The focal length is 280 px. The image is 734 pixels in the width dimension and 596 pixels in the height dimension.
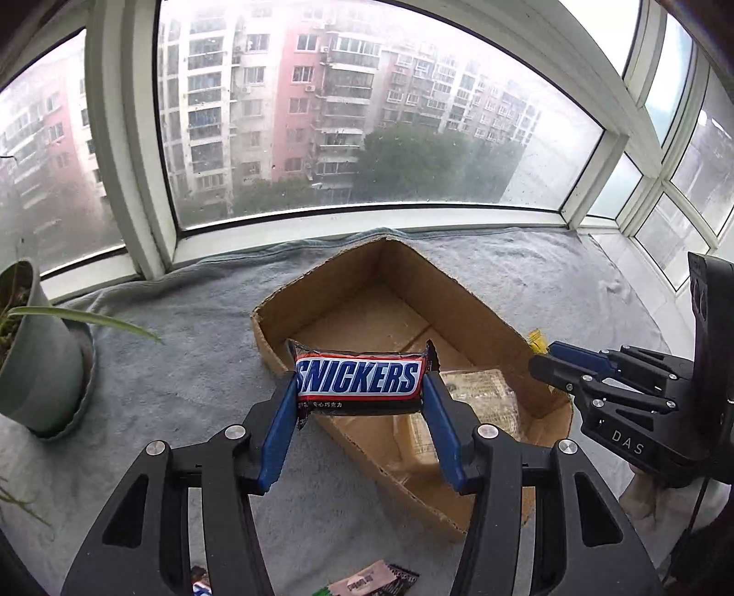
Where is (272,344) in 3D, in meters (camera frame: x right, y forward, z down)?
(-0.078, 0.237, 0.034)

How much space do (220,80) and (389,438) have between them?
358mm

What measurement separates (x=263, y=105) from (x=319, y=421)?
29.7 centimetres

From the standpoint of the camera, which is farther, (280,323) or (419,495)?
(280,323)

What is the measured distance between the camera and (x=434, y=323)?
29.2 cm

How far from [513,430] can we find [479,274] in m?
0.238

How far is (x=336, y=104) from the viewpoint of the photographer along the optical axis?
0.816ft

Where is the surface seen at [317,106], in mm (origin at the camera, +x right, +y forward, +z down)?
(-47, 243, -211)

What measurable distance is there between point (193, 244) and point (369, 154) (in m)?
0.241

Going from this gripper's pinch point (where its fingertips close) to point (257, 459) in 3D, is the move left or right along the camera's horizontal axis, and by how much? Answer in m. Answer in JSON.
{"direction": "left", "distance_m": 0.028}

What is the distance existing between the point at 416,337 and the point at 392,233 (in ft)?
0.490

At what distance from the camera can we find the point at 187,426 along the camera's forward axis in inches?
7.32

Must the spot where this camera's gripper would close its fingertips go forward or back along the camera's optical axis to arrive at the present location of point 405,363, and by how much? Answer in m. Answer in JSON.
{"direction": "back", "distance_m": 0.018}

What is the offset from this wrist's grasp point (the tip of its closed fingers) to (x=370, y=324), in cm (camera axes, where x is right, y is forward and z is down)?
(0.9, 15.0, -1.5)

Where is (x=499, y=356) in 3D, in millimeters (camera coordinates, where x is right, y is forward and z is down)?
(135, 250, 51)

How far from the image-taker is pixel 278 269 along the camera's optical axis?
0.308 meters

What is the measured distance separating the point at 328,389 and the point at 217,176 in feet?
0.902

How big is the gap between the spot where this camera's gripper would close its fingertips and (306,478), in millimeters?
120

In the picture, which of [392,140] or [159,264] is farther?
[392,140]

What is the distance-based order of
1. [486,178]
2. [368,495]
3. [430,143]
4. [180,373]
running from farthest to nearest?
1. [486,178]
2. [430,143]
3. [180,373]
4. [368,495]

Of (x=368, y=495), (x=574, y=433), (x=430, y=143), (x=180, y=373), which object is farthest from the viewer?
(x=430, y=143)

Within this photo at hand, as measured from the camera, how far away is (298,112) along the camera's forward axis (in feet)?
0.790

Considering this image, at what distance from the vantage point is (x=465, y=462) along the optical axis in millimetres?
65

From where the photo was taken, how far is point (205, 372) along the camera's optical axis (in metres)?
0.219

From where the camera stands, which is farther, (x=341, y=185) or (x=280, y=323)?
(x=341, y=185)

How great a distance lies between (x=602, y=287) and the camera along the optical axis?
0.460 metres

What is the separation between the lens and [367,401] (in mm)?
105
